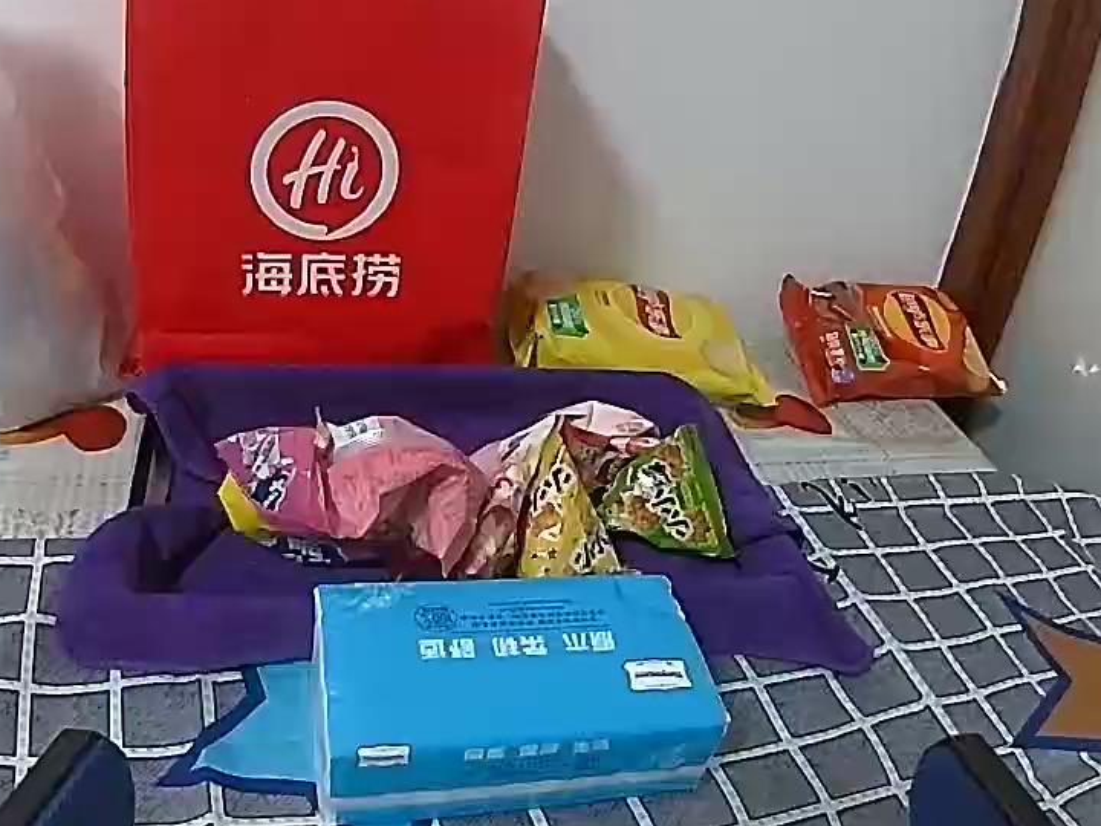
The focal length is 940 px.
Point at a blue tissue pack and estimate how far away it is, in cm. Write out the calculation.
Position in the image: (517, 690)
Edge pixels: (316, 702), (716, 691)
Apparent size = sqrt((716 - 316)^2 + (702 - 691)^2) = 400 px
True size: about 15.5 cm
Distance from the camera = focal length * true size / apparent size = 940 * 15.5 / 400 = 36.4 cm
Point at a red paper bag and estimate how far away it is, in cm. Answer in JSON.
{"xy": [329, 117], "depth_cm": 48.5}
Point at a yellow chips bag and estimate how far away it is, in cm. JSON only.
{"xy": [558, 325], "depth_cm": 62.3}
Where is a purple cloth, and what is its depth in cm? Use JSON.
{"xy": [159, 594], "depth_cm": 38.2}
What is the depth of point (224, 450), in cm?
47.8
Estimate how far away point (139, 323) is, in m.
0.53
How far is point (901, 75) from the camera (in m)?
0.68
